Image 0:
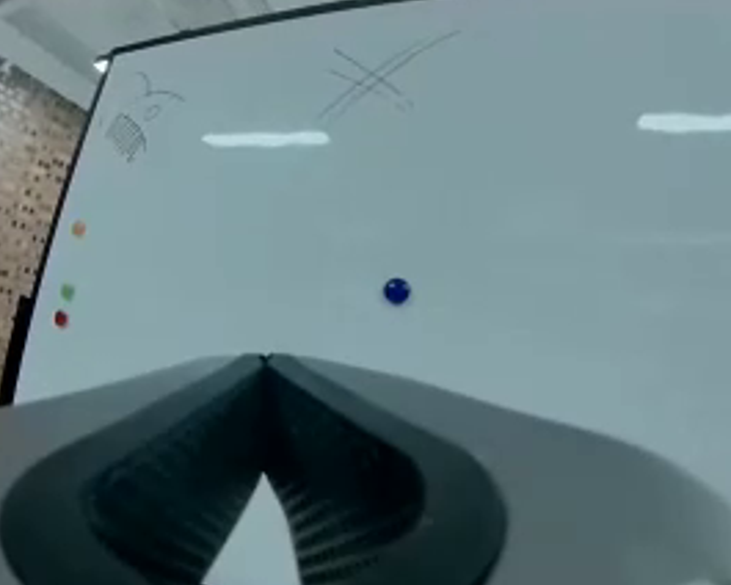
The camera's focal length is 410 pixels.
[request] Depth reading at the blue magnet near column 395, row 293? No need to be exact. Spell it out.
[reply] Fifty-one centimetres.
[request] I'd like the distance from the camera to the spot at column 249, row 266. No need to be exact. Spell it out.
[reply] Fifty-five centimetres.
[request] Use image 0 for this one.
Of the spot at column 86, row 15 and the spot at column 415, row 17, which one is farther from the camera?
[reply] The spot at column 86, row 15.
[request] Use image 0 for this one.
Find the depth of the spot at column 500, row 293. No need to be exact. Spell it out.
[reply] Forty-eight centimetres.
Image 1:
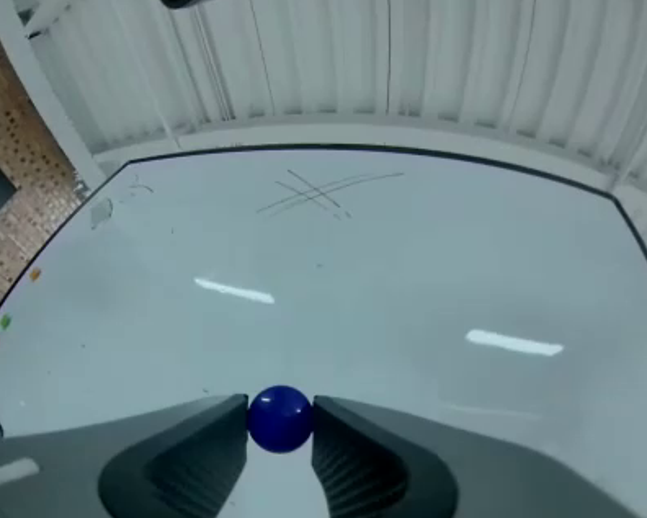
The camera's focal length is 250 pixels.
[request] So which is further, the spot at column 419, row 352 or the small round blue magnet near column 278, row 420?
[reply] The spot at column 419, row 352.
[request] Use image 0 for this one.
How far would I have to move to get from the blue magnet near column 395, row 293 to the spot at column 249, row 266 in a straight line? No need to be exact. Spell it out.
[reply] Twenty centimetres.
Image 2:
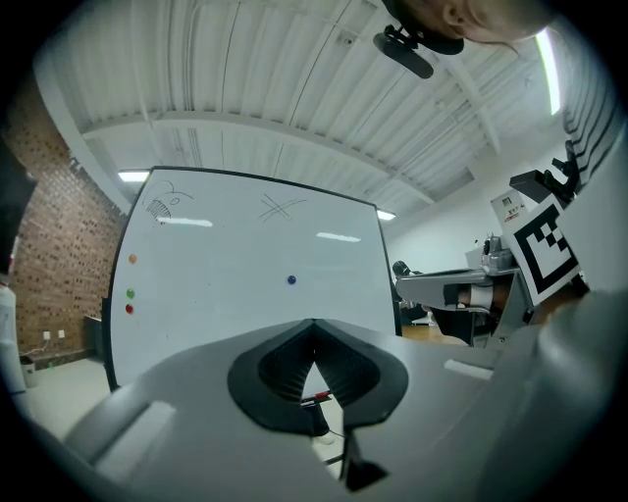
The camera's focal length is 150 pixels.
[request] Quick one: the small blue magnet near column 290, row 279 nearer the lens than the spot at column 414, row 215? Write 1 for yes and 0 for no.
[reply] 1
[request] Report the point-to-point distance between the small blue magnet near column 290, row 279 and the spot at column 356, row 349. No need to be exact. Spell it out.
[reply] Forty-six centimetres.
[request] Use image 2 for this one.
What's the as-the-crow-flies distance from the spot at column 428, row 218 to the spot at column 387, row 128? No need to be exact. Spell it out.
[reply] Two hundred forty-five centimetres.
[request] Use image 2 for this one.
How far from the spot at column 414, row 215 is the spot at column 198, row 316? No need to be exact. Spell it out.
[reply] Four hundred twenty-one centimetres.
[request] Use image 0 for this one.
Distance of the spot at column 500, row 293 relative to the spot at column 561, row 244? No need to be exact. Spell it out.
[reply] Nine centimetres.
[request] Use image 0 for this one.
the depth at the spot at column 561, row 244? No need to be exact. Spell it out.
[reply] Forty-seven centimetres.
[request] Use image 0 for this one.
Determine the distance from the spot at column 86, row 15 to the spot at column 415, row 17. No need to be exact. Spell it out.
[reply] Two hundred eighteen centimetres.
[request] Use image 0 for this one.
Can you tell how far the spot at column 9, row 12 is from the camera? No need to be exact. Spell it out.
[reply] One hundred forty centimetres.
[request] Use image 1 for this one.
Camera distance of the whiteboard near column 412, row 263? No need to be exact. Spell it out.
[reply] Twenty-six centimetres.
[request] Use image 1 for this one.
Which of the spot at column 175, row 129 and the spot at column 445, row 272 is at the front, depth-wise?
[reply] The spot at column 445, row 272.
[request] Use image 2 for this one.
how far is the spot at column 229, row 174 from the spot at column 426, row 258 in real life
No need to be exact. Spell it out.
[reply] Three hundred eighty-eight centimetres.
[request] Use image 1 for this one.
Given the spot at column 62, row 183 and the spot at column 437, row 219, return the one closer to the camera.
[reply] The spot at column 437, row 219.
